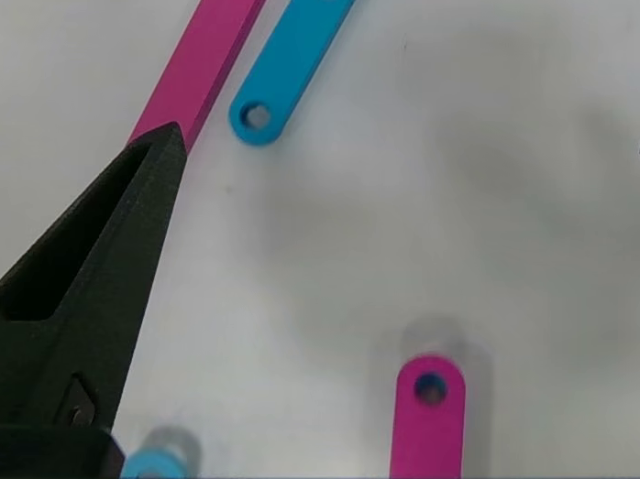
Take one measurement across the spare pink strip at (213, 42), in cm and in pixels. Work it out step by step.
True size ≈ 2.0 cm
Opposite edges: (185, 28), (238, 55)
Apparent size = √((238 − 185)² + (55 − 28)²) = 59 px
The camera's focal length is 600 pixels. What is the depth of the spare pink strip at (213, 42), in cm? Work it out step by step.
Distance = focal length × true size ÷ apparent size = 600 × 2.0 ÷ 59 = 20.3 cm
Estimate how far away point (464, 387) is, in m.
0.17
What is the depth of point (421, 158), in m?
0.19
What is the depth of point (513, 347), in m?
0.18
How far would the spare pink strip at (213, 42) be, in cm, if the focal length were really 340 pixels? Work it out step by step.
Distance = focal length × true size ÷ apparent size = 340 × 2.0 ÷ 59 = 11.5 cm
